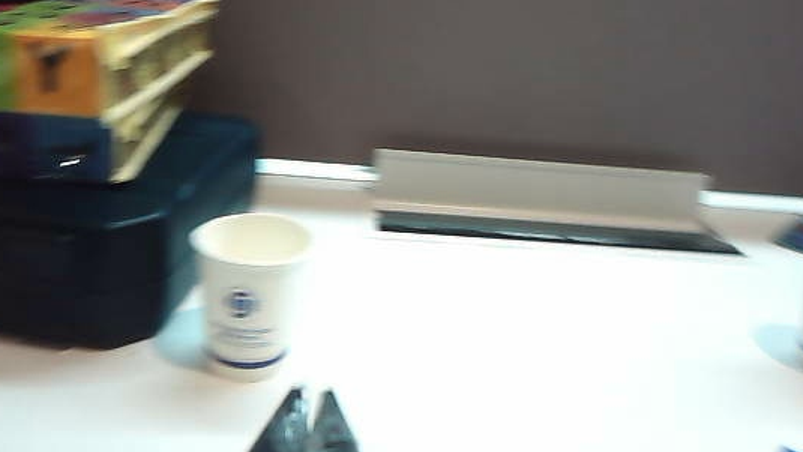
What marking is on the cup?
It has a round blue logo with small text and a blue band below.
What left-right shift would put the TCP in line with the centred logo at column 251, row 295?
left: 6.6 centimeters
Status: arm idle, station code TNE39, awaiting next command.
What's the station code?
TNE39
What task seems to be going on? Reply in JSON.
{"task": "unclear, possibly reaching for an item on the table"}
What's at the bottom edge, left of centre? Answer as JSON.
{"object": "gripper fingertips"}
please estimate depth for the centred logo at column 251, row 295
39.7 centimeters
